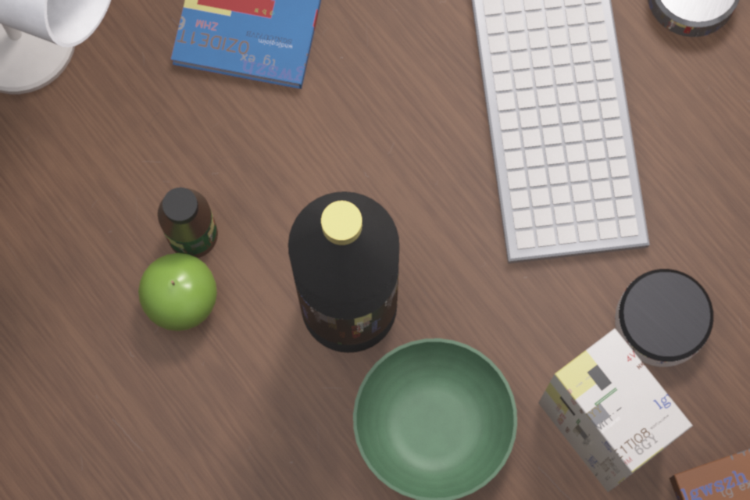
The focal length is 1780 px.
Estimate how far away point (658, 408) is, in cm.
144.1
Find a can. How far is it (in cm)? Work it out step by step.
Location: (665, 317)
Edges: (636, 279), (695, 353)
Size in the image = sqrt((695 - 636)^2 + (353 - 279)^2) = 95 px
Actual size ≈ 8.4 cm
Distance from the camera = focal length * actual size / size in the image = 1780 * 8.4 / 95 = 157.4 cm
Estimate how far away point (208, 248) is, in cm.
162.4
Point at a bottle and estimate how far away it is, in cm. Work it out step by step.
Location: (345, 270)
Edges: (292, 272), (398, 272)
Size in the image = 398 - 292 = 106 px
Actual size ≈ 8.3 cm
Distance from the camera = focal length * actual size / size in the image = 1780 * 8.3 / 106 = 139.4 cm
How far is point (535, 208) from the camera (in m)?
1.631
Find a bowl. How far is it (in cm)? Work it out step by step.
Location: (435, 419)
Edges: (353, 419), (516, 419)
Size in the image = 516 - 353 = 163 px
Actual size ≈ 14.4 cm
Distance from the camera = focal length * actual size / size in the image = 1780 * 14.4 / 163 = 157.3 cm
